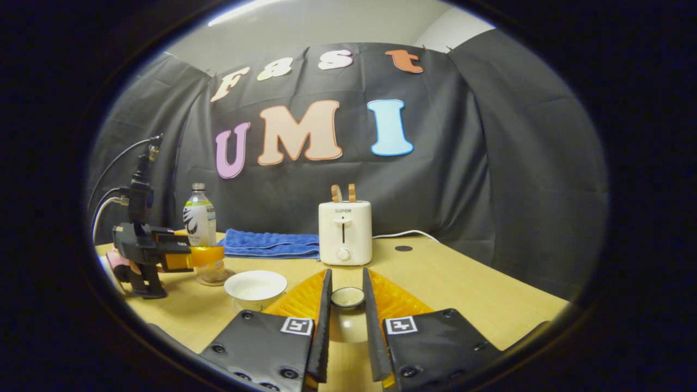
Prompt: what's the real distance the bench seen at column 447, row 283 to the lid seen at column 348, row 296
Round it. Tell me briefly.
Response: Best guess: 29 cm.

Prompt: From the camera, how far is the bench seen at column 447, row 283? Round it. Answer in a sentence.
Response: I'd estimate 28 cm.

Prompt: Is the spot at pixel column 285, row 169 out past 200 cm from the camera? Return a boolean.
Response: False

